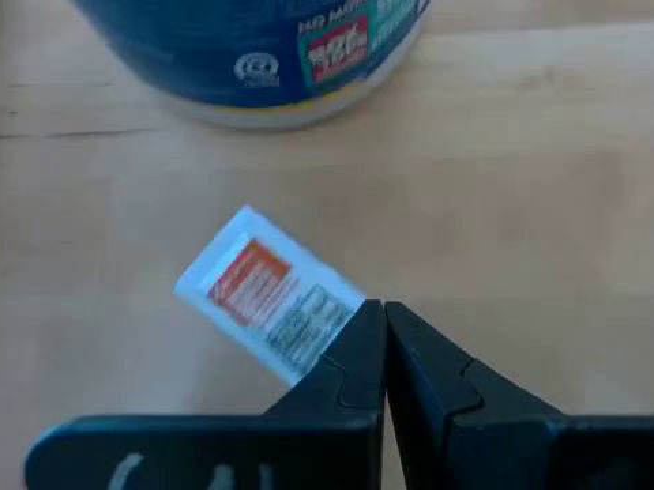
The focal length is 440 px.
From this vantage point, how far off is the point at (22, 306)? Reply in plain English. I'd estimate 13.3 centimeters.
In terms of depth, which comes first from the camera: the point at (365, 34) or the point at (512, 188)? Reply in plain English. It's the point at (365, 34).
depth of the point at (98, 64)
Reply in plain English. That's 14.9 centimeters.
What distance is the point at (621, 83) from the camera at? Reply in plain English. Roughly 13.2 centimeters from the viewpoint.
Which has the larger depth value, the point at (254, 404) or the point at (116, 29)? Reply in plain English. The point at (254, 404) is more distant.
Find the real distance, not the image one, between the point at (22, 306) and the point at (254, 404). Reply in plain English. 7.5 centimeters
